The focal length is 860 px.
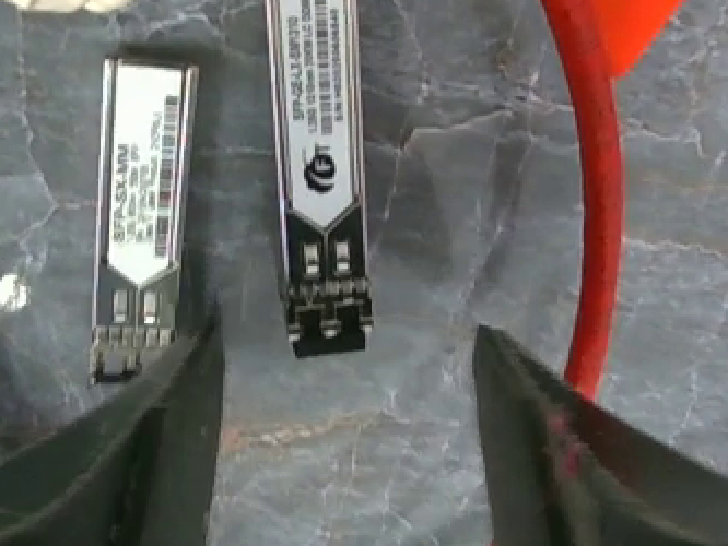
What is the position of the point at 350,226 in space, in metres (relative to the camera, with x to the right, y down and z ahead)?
(-0.002, -0.008, 0.136)

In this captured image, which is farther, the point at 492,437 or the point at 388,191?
the point at 388,191

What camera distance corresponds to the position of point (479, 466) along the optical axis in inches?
7.52

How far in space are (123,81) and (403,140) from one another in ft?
0.152

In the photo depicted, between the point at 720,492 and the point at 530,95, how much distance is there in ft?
0.266

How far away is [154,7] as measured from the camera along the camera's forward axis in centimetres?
12.3

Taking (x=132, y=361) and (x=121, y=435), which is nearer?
(x=121, y=435)

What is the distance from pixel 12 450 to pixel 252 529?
0.177ft

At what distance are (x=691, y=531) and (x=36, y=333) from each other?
120mm

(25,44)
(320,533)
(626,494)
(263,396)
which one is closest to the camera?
(626,494)

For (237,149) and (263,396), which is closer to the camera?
(237,149)

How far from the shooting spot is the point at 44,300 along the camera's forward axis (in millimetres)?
147

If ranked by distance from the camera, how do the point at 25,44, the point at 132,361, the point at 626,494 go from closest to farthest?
the point at 626,494 < the point at 25,44 < the point at 132,361

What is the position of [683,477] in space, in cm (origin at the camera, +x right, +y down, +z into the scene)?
(3.1, 2.0, 8.3)

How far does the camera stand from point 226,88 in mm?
132

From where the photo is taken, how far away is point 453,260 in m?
0.159

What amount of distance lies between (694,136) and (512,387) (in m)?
0.070

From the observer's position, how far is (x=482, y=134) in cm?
14.5

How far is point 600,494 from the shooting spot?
7.8 centimetres

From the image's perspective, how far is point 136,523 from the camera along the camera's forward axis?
0.089m

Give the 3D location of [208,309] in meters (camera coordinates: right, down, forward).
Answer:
(-0.028, 0.006, 0.154)

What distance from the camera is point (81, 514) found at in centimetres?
7.4

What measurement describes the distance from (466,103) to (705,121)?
4.6 centimetres
